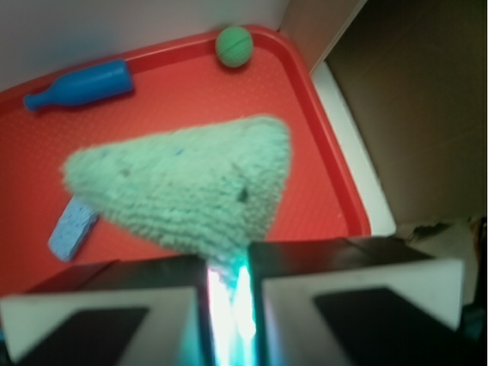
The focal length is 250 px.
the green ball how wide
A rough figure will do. 43 mm
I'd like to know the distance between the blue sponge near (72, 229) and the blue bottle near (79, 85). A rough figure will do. 149 mm
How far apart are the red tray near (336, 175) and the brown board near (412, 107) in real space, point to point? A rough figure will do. 104 mm
